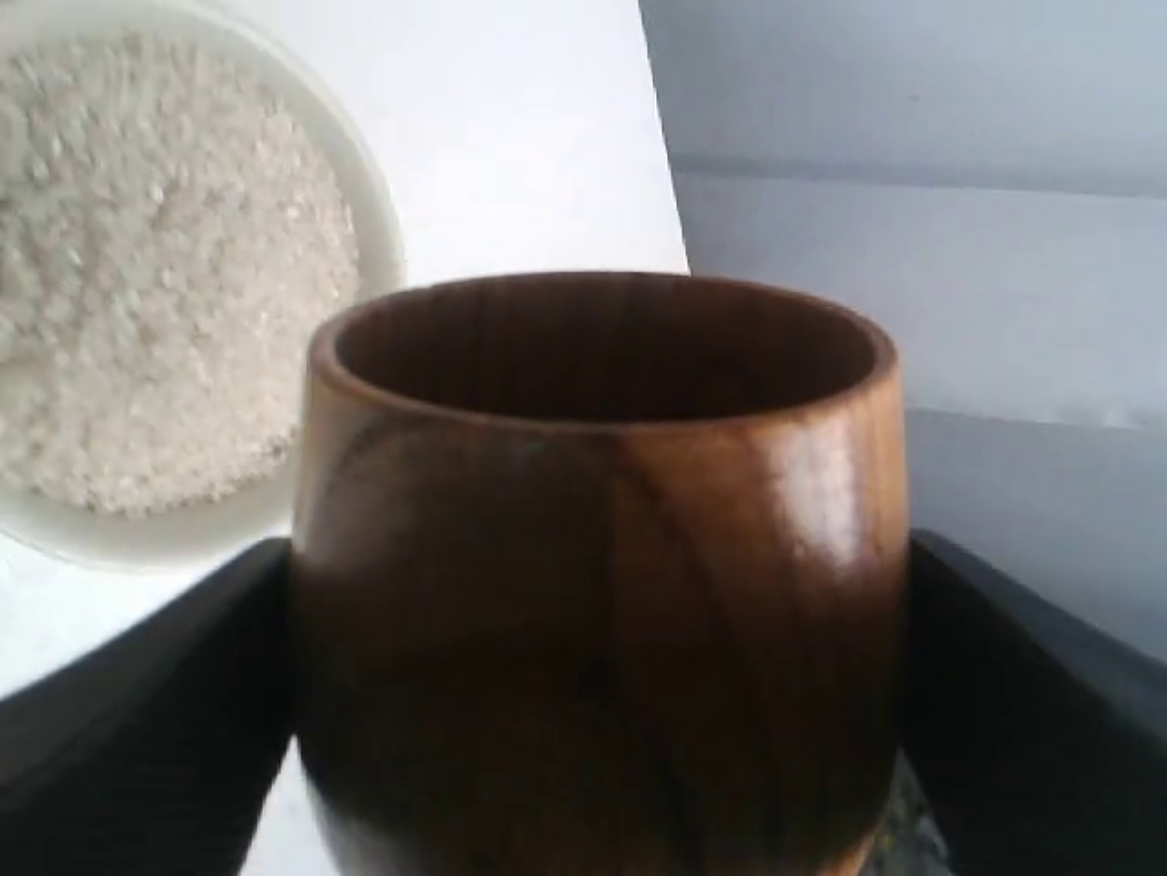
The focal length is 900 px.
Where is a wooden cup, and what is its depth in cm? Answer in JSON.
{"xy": [602, 550], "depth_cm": 7.6}
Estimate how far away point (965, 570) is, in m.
0.10
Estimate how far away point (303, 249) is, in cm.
23.9
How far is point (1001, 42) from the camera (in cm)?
51.6
